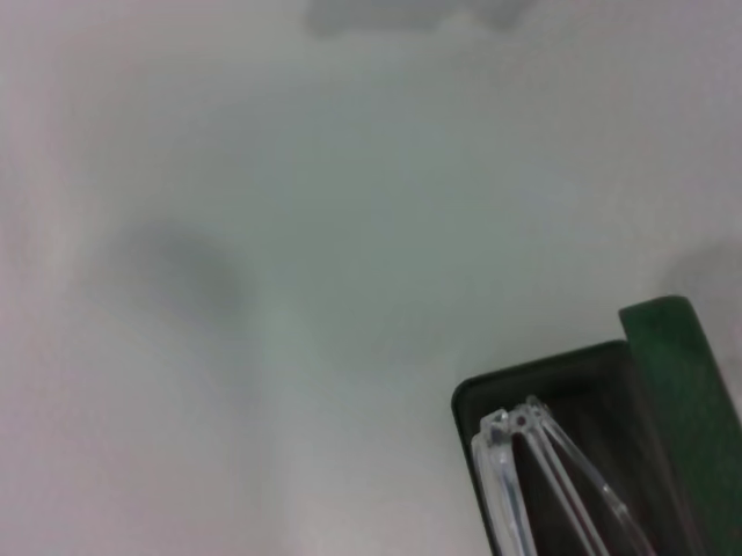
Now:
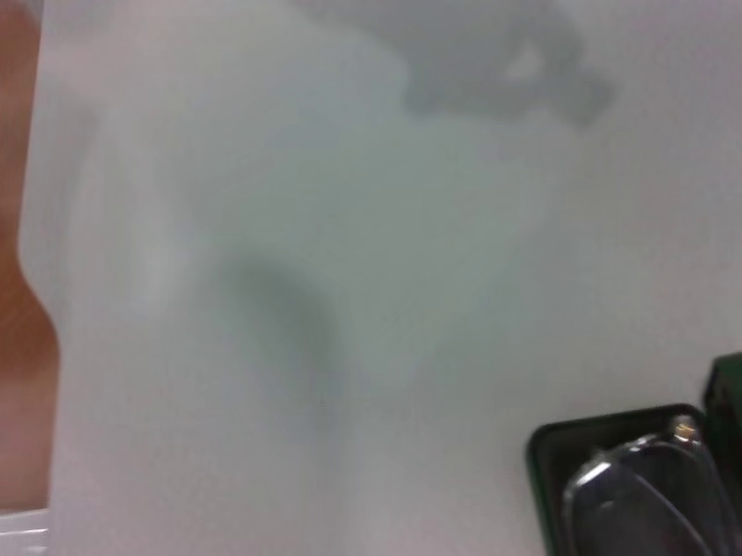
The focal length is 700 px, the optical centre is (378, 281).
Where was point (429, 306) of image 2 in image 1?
[342, 259]
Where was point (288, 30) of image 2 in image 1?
out of view
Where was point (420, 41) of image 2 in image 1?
out of view
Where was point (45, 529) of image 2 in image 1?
out of view
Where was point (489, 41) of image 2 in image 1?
out of view
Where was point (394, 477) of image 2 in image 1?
[318, 446]
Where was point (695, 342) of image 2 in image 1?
[627, 269]
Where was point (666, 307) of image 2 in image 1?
[595, 233]
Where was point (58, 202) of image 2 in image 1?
out of view
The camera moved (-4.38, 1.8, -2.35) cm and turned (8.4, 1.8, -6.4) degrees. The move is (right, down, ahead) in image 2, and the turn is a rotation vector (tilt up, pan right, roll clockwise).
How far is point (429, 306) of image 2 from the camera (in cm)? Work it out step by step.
In image 1: (342, 259)
Lens distortion: small
Without the rotation = (342, 259) rotated by (-8.4, -1.8, 6.4) degrees = (317, 357)
Parallax in x = 317 - 429 = -112 px
Pixels from centre = 317 - 378 = -61 px
Depth = (focal length * move right - pixels from centre * move ahead) / parallax = (700 * (-4.38) - (-61) * (-2.35)) / (-112) = (-3066 - 143.35) / (-112) = -3209.35 / (-112) = 28.7 cm
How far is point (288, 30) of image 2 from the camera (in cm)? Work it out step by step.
In image 1: out of view, so can't triangulate
Depth by eye: about 34.9 cm
